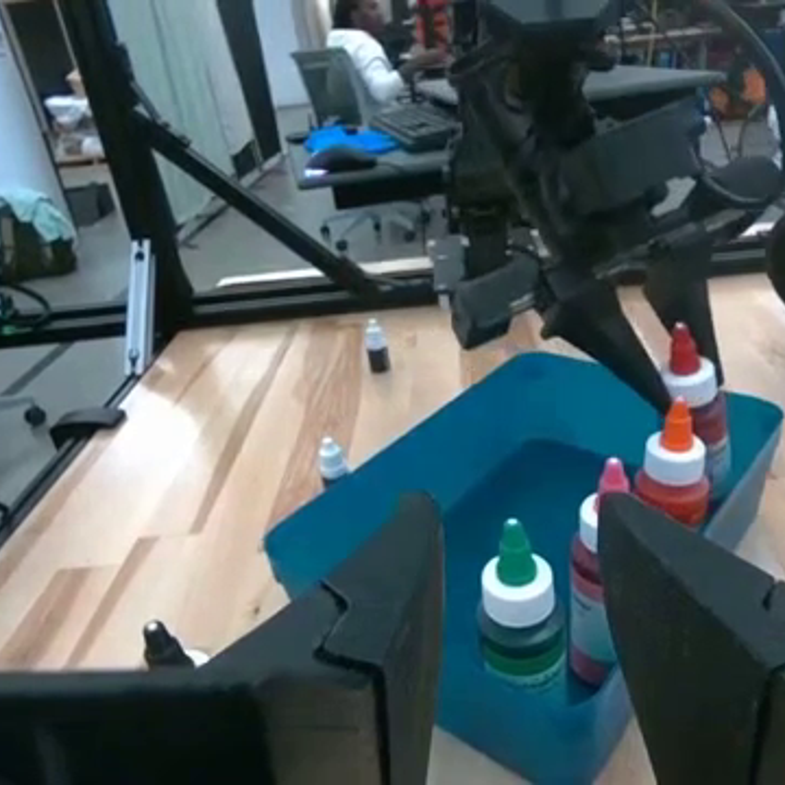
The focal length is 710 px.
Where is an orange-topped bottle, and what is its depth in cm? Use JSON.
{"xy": [672, 480], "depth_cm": 31.7}
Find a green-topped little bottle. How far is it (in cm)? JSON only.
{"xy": [522, 613], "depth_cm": 26.2}
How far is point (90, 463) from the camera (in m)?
0.571
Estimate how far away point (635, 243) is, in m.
0.360
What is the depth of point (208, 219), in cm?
500.2
